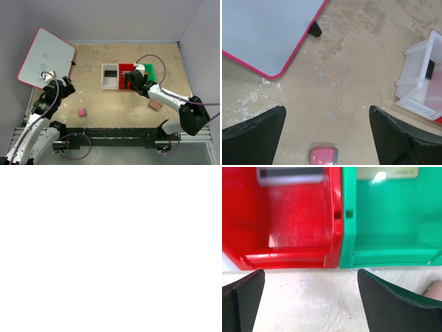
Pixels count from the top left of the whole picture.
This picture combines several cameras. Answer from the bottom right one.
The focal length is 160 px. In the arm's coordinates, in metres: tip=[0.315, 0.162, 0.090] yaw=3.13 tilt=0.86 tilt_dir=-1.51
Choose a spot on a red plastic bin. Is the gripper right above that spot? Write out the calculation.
Red plastic bin: at (296, 213)
Going straight down, the gripper lands at: (313, 268)
Offset right in the picture ~ -0.025 m
Offset up in the picture ~ 0.070 m
Picture right, in the arm's axes = (cos(yaw), sin(yaw)) = (cos(3.13), sin(3.13)) = (-1.000, 0.012)
Picture up, in the arm's axes = (-sin(yaw), cos(yaw)) = (-0.012, -1.000)
Move = offset right * picture right + offset up * picture up = -0.025 * (-1.000, 0.012) + 0.070 * (-0.012, -1.000) = (0.024, -0.070) m
Target = tip + move = (0.315, 0.162) + (0.024, -0.070) = (0.339, 0.092) m
Length of the move = sqrt(0.024**2 + (-0.070)**2) = 0.074 m
Lined up (within 0.02 m)? 0.074 >= 0.02, so no
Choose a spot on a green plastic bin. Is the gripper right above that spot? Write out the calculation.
Green plastic bin: at (390, 221)
Going straight down, the gripper lands at: (313, 268)
Offset right in the picture ~ 0.100 m
Offset up in the picture ~ 0.059 m
Picture right, in the arm's axes = (cos(yaw), sin(yaw)) = (cos(3.13), sin(3.13)) = (-1.000, 0.012)
Picture up, in the arm's axes = (-sin(yaw), cos(yaw)) = (-0.012, -1.000)
Move = offset right * picture right + offset up * picture up = 0.100 * (-1.000, 0.012) + 0.059 * (-0.012, -1.000) = (-0.101, -0.058) m
Target = tip + move = (0.315, 0.162) + (-0.101, -0.058) = (0.214, 0.104) m
Length of the move = sqrt((-0.101)**2 + (-0.058)**2) = 0.116 m
Lined up (within 0.02 m)? 0.116 >= 0.02, so no
